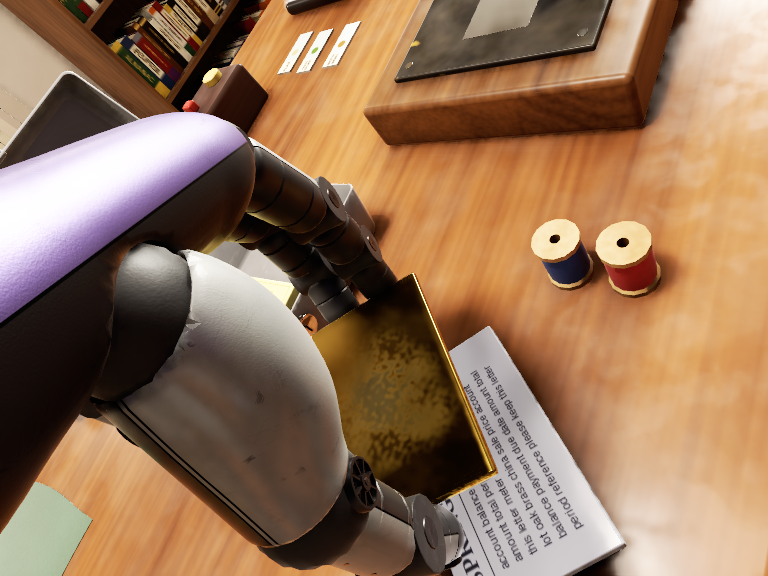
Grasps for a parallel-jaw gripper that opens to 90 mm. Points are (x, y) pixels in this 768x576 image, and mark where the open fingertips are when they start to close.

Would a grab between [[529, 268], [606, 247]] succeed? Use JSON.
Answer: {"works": true}

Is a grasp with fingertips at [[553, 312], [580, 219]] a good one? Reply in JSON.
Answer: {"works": true}

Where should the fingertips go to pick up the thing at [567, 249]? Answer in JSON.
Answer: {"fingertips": [[561, 316], [575, 216]]}

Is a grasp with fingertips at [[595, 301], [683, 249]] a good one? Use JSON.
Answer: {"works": true}

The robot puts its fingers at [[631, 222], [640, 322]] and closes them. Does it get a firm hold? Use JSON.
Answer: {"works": true}

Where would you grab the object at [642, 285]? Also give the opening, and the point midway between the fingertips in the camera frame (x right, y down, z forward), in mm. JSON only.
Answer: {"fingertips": [[610, 310], [655, 232]], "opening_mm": 58, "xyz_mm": [152, -11, 325]}

